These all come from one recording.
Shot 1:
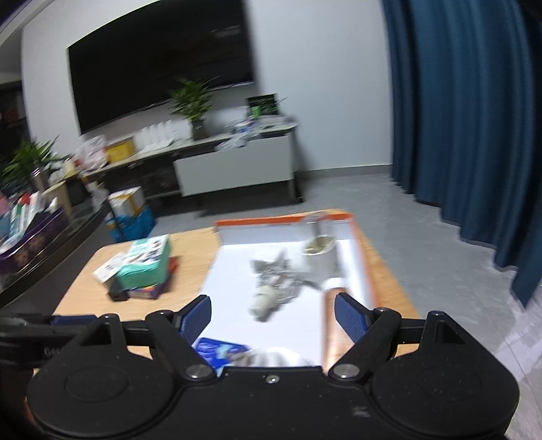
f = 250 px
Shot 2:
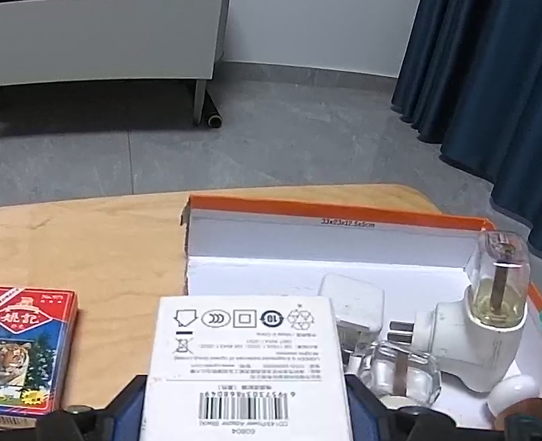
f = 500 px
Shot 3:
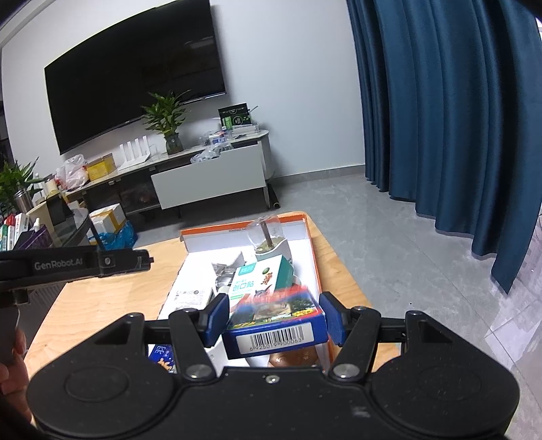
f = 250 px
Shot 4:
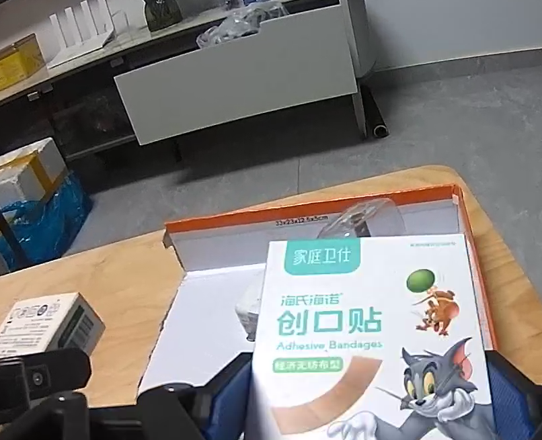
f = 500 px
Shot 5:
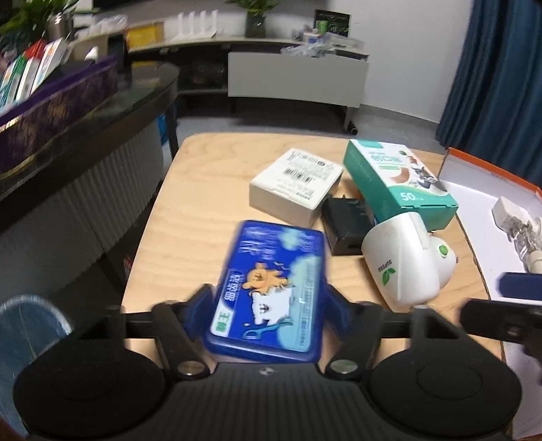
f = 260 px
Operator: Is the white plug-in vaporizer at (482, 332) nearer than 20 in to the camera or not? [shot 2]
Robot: yes
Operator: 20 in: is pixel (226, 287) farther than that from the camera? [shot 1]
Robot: no
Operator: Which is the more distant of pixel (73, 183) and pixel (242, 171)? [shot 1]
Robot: Pixel (242, 171), it's more distant.
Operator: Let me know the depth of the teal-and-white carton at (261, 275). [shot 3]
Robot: 11.3 in from the camera.
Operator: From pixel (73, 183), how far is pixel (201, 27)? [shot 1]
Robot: That's roughly 50.2 in.
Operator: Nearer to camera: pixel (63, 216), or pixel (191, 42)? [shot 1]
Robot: Pixel (63, 216) is the nearer one.
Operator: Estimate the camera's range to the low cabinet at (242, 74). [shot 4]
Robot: I'd say 48.5 in.
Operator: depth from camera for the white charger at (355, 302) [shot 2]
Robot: The camera is 11.5 in from the white charger at (355, 302).
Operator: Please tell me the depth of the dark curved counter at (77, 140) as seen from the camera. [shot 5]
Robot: Close to 7.8 in.
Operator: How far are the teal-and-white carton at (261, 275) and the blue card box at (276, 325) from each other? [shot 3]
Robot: 6.9 in or so.
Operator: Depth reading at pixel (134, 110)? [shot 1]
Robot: Depth: 55.6 in.
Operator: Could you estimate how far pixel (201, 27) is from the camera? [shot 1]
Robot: Maybe 45.1 in.
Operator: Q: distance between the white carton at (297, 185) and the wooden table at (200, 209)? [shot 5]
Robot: My estimate is 3.4 in.
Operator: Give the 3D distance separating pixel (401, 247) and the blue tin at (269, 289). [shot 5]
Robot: Best guess: 3.3 in.
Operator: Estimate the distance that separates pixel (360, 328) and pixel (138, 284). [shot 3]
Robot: Roughly 17.2 in.
